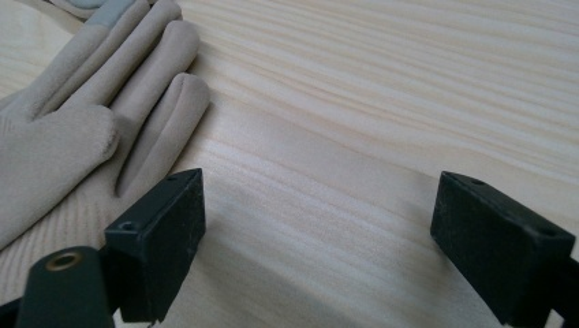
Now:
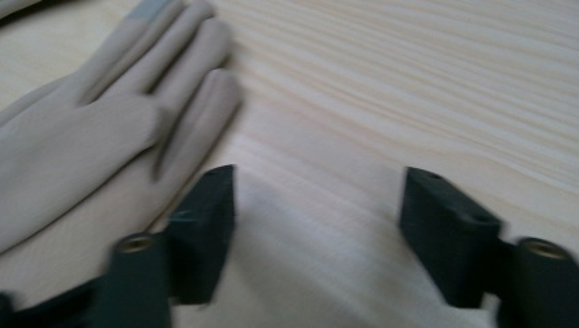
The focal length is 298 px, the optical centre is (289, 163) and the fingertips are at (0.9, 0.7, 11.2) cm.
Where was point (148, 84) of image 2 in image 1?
[107, 92]
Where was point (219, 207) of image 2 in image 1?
[171, 215]
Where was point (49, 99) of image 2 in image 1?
[4, 113]
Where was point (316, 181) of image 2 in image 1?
[291, 184]
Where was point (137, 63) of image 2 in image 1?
[97, 71]
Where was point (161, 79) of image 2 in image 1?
[124, 87]
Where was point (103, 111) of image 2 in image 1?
[58, 123]
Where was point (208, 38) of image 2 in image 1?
[173, 41]
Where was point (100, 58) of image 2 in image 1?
[56, 68]
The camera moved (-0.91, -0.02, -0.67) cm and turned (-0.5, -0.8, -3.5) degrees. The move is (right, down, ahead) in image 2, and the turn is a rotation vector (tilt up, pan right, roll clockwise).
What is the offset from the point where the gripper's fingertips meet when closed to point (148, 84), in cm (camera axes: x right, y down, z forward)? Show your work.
In image 1: (107, 92)
Lens distortion: small
With the camera's turn undone = (107, 92) rotated by (0.5, 0.8, 3.5) degrees = (117, 79)
Disparity in x = 117 - 148 = -31 px
Pixels from centre = 117 - 289 = -172 px
Depth = (focal length * move right - pixels from centre * move ahead) / disparity = (298 * (-0.91) - (-172) * (-0.67)) / (-31) = (-271.18 - 115.24) / (-31) = -386.42 / (-31) = 12.5 cm
Right of the camera = (x - centre x) * depth / focal length = (148 - 289) * 12.5 / 298 = -5.9 cm
Down from the camera = (y - centre y) * depth / focal length = (84 - 163) * 12.5 / 298 = -3.3 cm
Offset = (right, down, depth) - fingertips = (-5.9, -3.3, 12.5) - (0.9, 0.7, 11.2) = (-6.8, -4.0, 1.3) cm
Would closing now pinch that exact spot? no
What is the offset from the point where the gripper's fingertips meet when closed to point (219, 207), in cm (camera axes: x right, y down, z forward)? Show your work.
In image 1: (171, 215)
Lens distortion: small
With the camera's turn undone = (171, 215) rotated by (0.5, 0.8, 3.5) degrees = (173, 205)
Disparity in x = 173 - 219 = -46 px
Pixels from centre = 173 - 289 = -116 px
Depth = (focal length * move right - pixels from centre * move ahead) / disparity = (298 * (-0.91) - (-116) * (-0.67)) / (-46) = (-271.18 - 77.72) / (-46) = -348.9 / (-46) = 7.6 cm
Right of the camera = (x - centre x) * depth / focal length = (219 - 289) * 7.6 / 298 = -1.8 cm
Down from the camera = (y - centre y) * depth / focal length = (207 - 163) * 7.6 / 298 = 1.1 cm
Offset = (right, down, depth) - fingertips = (-1.8, 1.1, 7.6) - (0.9, 0.7, 11.2) = (-2.7, 0.4, -3.6) cm
Would closing now pinch that exact spot? maybe
